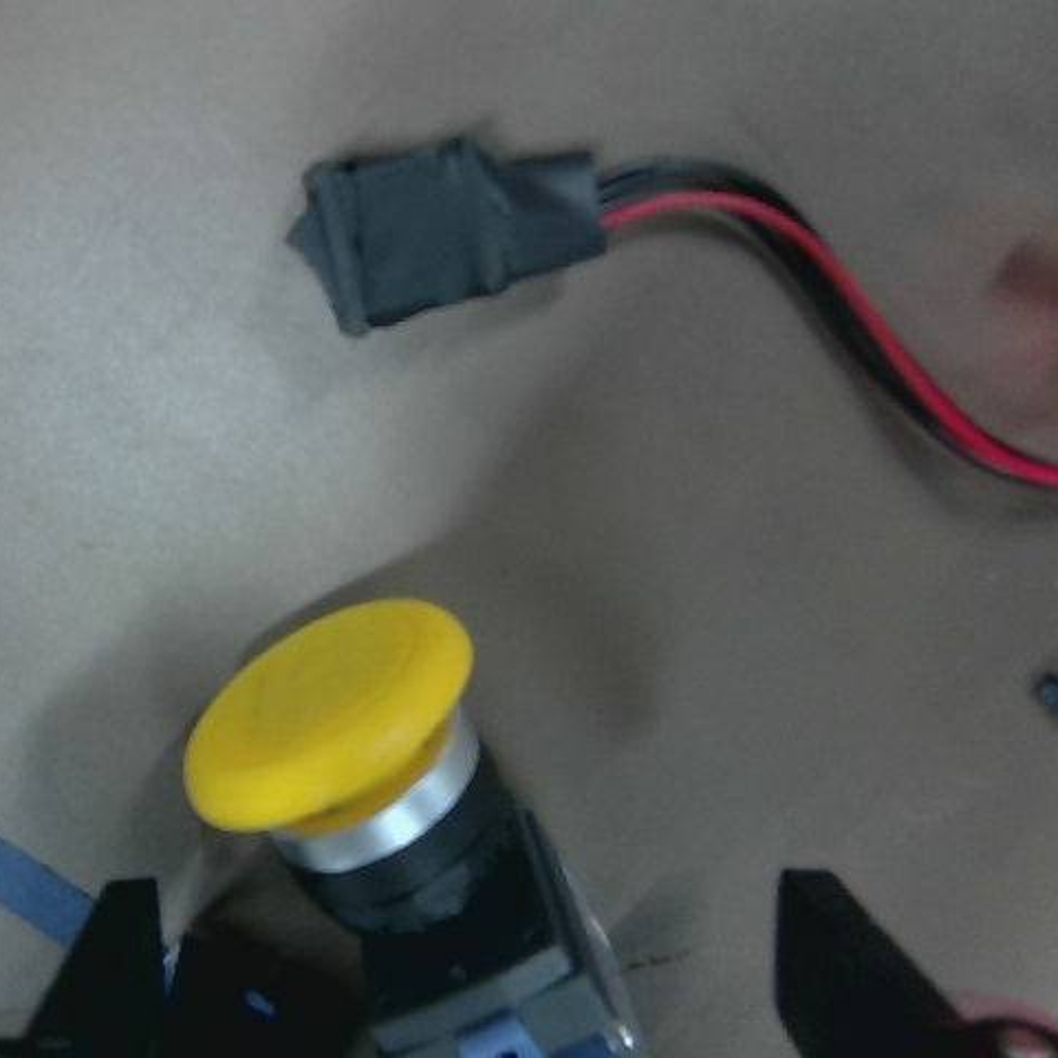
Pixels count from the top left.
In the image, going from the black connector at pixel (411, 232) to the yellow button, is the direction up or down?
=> down
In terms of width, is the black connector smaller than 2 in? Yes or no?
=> yes
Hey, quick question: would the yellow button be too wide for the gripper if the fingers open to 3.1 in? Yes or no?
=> no
